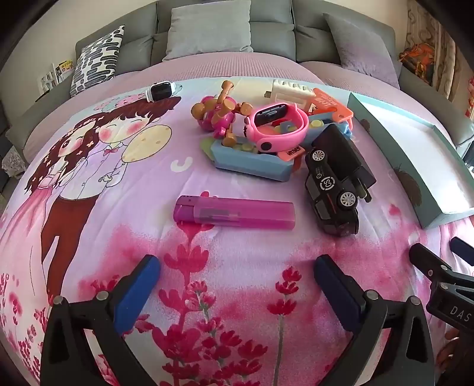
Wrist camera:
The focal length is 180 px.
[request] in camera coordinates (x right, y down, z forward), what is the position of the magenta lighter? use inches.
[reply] (-0.1, 0.2, 4.5)
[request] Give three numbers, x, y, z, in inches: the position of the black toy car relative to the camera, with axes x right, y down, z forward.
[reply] (2.4, -0.2, 4.1)
